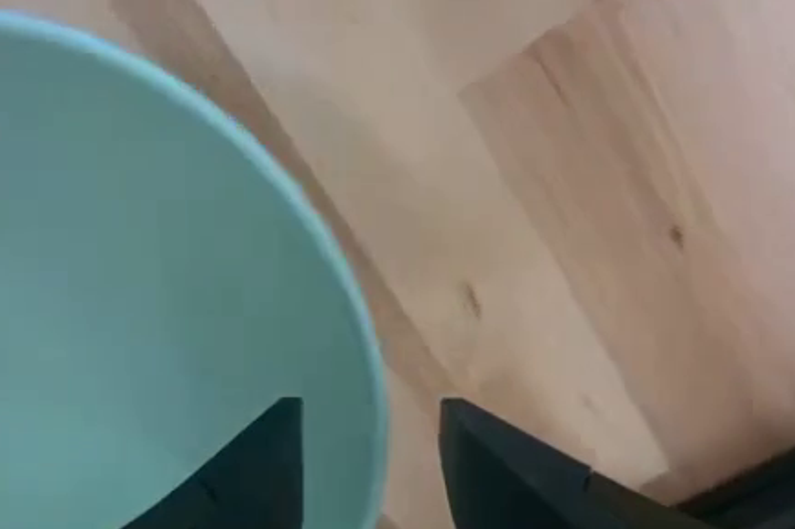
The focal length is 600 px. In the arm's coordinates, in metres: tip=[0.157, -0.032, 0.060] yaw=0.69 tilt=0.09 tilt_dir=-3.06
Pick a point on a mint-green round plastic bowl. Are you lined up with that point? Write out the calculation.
Mint-green round plastic bowl: pixel (52, 288)
Going straight down, the gripper lands at: (383, 309)
Offset right in the picture ~ -0.090 m
Offset up in the picture ~ 0.010 m
Picture right, in the arm's axes = (cos(yaw), sin(yaw)) = (cos(0.69), sin(0.69)) = (0.771, 0.637)
Picture up, in the arm's axes = (-sin(yaw), cos(yaw)) = (-0.637, 0.771)
Move = offset right * picture right + offset up * picture up = -0.090 * (0.771, 0.637) + 0.010 * (-0.637, 0.771) = (-0.076, -0.050) m
Goal = tip + move = (0.157, -0.032) + (-0.076, -0.050) = (0.081, -0.082) m
Distance to move = sqrt((-0.076)**2 + (-0.050)**2) = 0.091 m
Lined up (within 0.02 m)? 0.091 >= 0.02, so no
